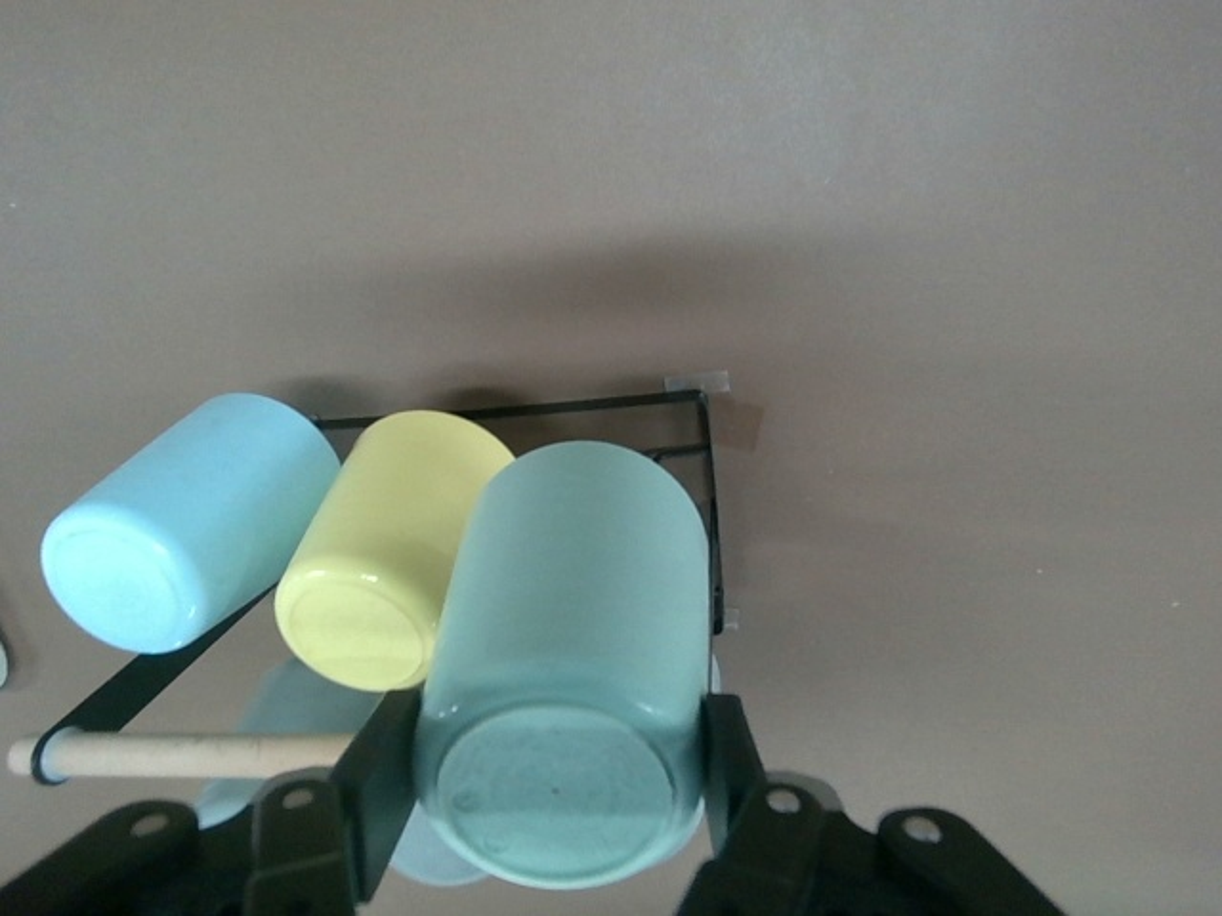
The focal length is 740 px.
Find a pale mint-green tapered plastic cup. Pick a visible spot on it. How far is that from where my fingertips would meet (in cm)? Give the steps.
Where the fingertips would meet: at (567, 729), depth ≈ 16.4 cm
Pale mint-green tapered plastic cup: at (564, 680), depth ≈ 12.8 cm
Forward = object depth - fingertip depth = 12.8 - 16.4 = -3.6 cm
Right of the fingertips ≈ 0.2 cm
Down from the fingertips ≈ -2.2 cm
Straight-line distance = √(forward² + right² + down²) = √((-3.6)² + 0.2² + (-2.2)²) = 4.2 cm
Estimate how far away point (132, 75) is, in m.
0.33
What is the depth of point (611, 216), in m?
0.33
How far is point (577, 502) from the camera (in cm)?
17.7
